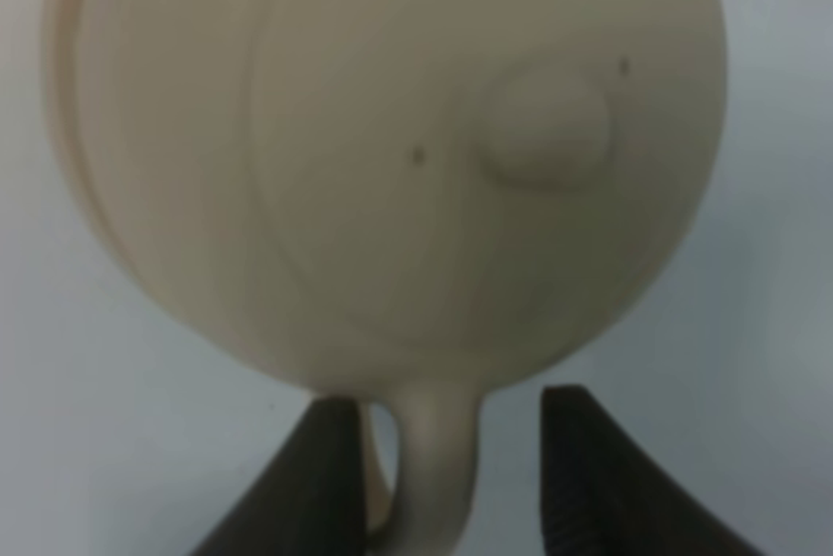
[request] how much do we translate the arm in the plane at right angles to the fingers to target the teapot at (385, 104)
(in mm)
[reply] left by 6 millimeters, up by 41 millimeters
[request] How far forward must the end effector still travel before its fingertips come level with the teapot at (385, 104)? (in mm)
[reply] 14 millimeters
